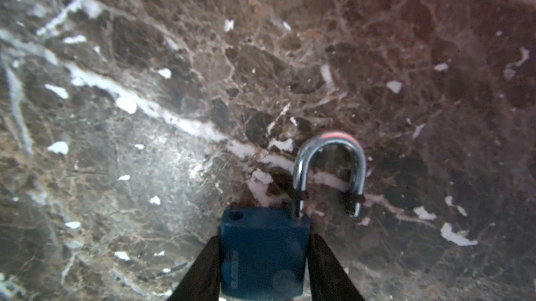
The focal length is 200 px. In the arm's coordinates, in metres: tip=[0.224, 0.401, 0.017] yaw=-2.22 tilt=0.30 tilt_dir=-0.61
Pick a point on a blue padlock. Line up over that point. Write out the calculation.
Blue padlock: pixel (264, 252)
Going straight down, the gripper lands at: (261, 246)
Error right in the picture ≈ 0.001 m
Error up in the picture ≈ 0.006 m, after correcting for the viewing angle (in raw pixels, the point is below the landing spot)
Picture right, in the arm's axes = (cos(yaw), sin(yaw)) = (cos(-2.22), sin(-2.22)) = (-0.605, -0.797)
Picture up, in the arm's axes = (-sin(yaw), cos(yaw)) = (0.797, -0.605)
Move = error right × picture right + error up × picture up = 0.001 × (-0.605, -0.797) + 0.006 × (0.797, -0.605) = (0.004, -0.004) m
New position = tip + move = (0.224, 0.401) + (0.004, -0.004) = (0.228, 0.397) m
Length of the move = √(0.004² + (-0.004)²) = 0.006 m
Lined up already (within 0.02 m)? 0.006 < 0.02, so yes
